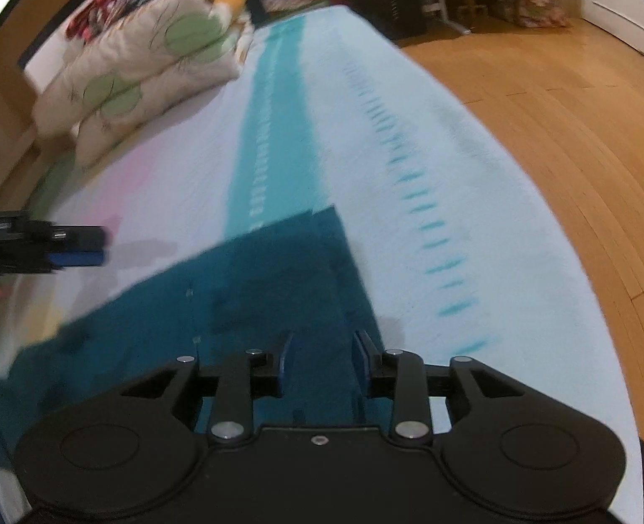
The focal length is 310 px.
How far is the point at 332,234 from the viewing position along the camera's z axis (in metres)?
0.267

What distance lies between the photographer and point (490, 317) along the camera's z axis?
0.186 meters

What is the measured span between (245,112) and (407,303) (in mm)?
421

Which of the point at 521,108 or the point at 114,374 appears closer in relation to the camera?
the point at 114,374

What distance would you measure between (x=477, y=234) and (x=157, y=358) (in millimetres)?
300

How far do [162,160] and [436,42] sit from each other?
4.567 ft

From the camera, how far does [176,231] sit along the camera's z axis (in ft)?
1.167

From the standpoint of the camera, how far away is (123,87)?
1.786ft

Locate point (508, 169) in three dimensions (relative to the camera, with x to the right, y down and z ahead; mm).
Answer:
(173, -87, 244)

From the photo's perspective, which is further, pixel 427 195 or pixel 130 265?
pixel 130 265

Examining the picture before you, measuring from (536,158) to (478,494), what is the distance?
92.1 centimetres

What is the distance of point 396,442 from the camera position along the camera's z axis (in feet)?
0.176

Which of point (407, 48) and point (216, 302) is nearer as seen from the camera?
point (216, 302)

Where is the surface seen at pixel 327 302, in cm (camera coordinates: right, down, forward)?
(0.4, 3.0, 23.2)

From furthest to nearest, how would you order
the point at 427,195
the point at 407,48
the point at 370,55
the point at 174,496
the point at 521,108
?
the point at 407,48 > the point at 521,108 > the point at 370,55 > the point at 427,195 > the point at 174,496

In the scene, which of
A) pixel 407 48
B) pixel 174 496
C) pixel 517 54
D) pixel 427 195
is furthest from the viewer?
pixel 407 48

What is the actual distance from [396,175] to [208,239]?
205 millimetres

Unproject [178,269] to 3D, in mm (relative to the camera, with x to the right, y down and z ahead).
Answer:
(-155, 7, 314)

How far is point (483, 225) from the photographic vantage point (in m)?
0.224

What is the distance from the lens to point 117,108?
1.902ft

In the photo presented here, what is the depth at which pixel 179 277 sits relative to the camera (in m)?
0.305

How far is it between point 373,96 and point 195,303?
33.2cm

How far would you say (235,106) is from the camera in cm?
49.9
